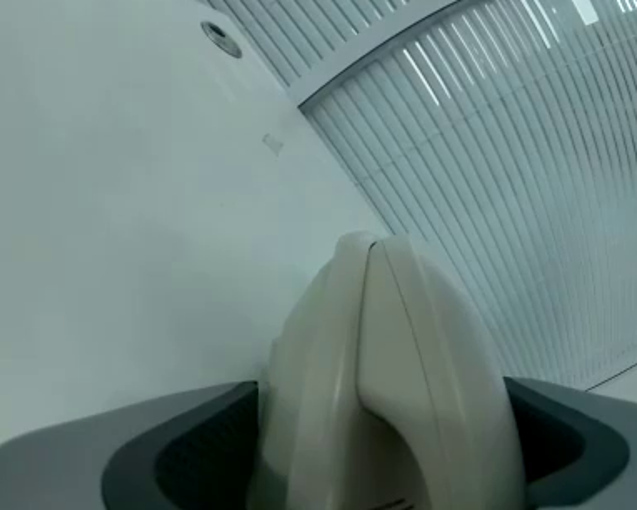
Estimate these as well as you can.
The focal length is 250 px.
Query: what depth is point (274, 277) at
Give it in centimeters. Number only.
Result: 16.7
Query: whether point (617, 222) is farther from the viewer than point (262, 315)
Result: yes
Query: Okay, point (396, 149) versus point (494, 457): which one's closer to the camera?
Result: point (494, 457)
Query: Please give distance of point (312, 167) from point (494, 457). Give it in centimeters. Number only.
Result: 32.1
